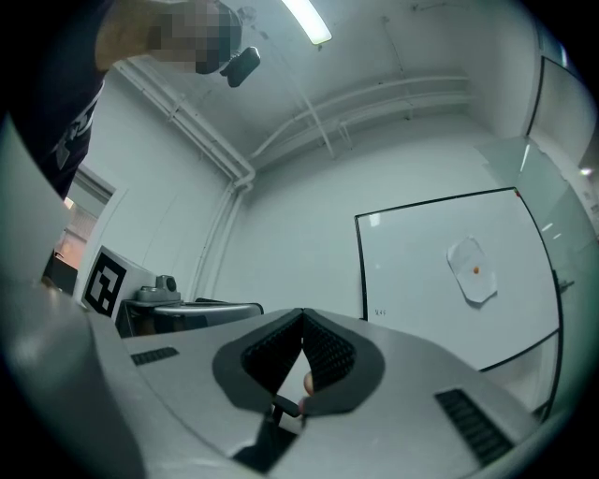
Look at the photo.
The distance between the lens and the spot at x=314, y=172 is 1.83 m.
The distance separating the spot at x=197, y=223 and the spot at x=292, y=137 is roughly 1.76 m.
The spot at x=365, y=255 appears at a camera distance of 0.70 m.
The spot at x=292, y=137 sits 1.83 m from the camera.
